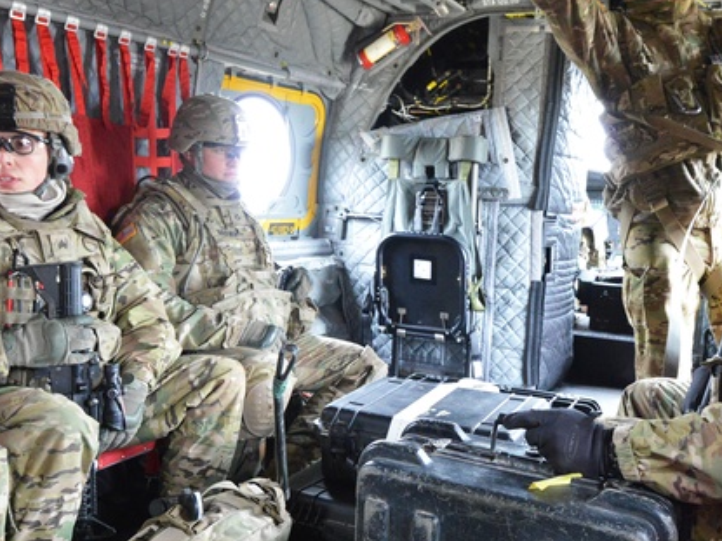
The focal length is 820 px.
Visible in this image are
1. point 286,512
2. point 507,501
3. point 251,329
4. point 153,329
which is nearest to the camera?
point 507,501

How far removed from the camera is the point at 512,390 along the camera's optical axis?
9.14ft

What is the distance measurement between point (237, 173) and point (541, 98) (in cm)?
217

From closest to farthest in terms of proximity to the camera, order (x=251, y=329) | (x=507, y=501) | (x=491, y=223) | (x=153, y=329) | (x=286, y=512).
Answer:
(x=507, y=501), (x=286, y=512), (x=153, y=329), (x=251, y=329), (x=491, y=223)

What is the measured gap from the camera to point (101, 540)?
134 inches

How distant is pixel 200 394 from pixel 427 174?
8.63ft

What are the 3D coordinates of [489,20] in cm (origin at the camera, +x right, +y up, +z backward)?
(87, 165, -550)

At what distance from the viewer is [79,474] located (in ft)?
8.46

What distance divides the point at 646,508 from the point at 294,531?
143cm

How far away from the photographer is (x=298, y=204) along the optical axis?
5.82 meters

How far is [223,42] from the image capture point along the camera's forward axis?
16.2ft

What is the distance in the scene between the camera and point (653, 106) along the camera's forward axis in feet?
11.6

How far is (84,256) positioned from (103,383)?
0.49 metres

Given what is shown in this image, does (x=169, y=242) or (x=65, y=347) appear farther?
(x=169, y=242)

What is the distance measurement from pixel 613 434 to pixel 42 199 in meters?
2.31

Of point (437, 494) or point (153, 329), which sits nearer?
point (437, 494)

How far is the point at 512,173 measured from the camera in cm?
531

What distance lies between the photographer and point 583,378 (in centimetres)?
590

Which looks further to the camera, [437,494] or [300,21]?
[300,21]

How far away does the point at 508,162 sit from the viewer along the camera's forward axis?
17.4ft

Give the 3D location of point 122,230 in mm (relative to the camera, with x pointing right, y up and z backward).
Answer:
(-1122, 181, -4020)

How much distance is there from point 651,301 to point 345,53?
3.14m

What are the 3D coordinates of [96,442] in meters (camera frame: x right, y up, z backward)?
(-0.86, -0.57, -2.73)
